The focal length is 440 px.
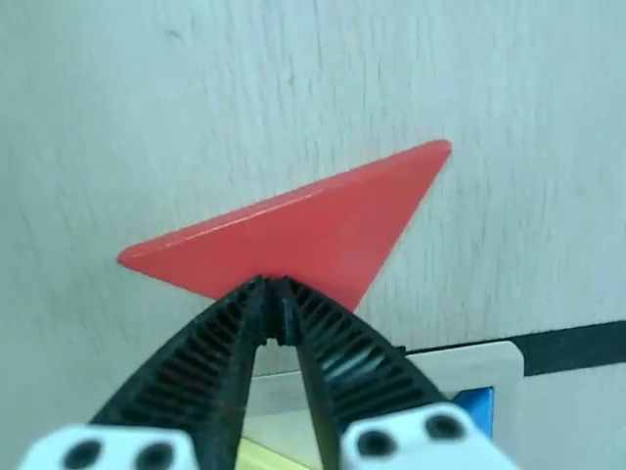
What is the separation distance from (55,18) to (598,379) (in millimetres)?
206

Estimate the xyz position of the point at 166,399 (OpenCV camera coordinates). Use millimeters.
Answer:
(-27, 33, 85)

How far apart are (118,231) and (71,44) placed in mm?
50

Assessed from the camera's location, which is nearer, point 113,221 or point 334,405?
point 334,405

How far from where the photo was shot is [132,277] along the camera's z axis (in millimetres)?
136

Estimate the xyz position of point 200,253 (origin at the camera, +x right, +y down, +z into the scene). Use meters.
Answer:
(-0.032, 0.007, 0.130)

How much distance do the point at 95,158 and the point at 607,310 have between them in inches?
6.71

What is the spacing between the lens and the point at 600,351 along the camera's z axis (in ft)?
0.520

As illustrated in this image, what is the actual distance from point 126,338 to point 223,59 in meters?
0.092

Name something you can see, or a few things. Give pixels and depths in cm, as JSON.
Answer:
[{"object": "wooden tray", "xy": [445, 365], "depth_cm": 15.4}]

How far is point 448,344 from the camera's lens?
0.154 metres

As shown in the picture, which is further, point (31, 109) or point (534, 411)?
point (534, 411)

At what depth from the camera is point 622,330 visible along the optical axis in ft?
0.510

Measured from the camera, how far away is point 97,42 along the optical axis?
110 millimetres

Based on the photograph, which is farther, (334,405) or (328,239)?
(328,239)

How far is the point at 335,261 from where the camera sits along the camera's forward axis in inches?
5.26

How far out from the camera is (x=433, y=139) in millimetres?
127

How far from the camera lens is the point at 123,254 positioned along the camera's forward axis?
130 millimetres
